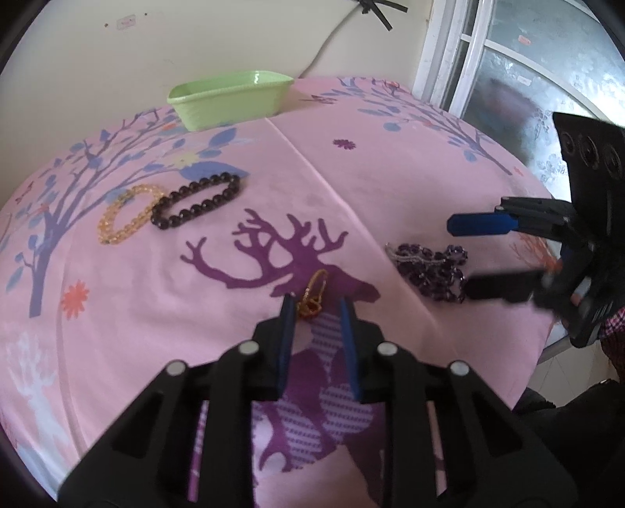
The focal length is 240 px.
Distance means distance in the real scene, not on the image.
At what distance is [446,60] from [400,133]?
510 mm

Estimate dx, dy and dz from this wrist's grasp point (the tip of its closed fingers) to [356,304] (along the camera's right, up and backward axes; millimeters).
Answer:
(23, 3, -3)

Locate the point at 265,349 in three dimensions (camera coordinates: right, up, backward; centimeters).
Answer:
(-1.8, -3.6, -8.0)

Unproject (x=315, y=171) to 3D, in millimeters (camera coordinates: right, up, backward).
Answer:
(0, 68, -208)

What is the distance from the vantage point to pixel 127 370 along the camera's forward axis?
0.088 meters

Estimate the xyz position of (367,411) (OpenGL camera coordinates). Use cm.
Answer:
(2.5, -8.0, -9.6)

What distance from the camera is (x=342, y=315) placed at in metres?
0.105

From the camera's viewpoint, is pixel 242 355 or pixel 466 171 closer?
pixel 242 355

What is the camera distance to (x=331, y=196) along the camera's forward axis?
188mm

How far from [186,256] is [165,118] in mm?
329

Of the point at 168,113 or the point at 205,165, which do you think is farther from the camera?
the point at 168,113

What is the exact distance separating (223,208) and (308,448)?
164 millimetres

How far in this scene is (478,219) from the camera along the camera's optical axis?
5.72 inches

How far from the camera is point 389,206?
188mm

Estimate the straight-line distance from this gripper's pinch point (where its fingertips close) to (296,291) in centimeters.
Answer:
1.5

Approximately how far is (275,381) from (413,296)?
103 mm

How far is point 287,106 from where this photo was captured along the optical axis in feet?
1.084

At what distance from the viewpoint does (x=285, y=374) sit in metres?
0.076

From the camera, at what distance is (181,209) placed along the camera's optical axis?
165mm

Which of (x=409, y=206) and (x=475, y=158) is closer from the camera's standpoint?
(x=409, y=206)

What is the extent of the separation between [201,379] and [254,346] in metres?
0.023

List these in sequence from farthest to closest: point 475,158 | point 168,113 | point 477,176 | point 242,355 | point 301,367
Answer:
point 168,113
point 475,158
point 477,176
point 301,367
point 242,355

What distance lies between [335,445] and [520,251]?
238 mm

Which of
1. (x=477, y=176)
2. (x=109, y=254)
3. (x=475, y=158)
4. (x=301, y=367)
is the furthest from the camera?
(x=475, y=158)

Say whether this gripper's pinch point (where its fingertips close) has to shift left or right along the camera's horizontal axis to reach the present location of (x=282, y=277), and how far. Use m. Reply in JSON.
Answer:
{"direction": "left", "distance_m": 0.019}

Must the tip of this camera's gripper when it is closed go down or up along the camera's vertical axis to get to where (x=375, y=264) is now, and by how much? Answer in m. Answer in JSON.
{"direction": "up", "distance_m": 0.024}

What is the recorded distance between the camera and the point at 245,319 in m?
0.120
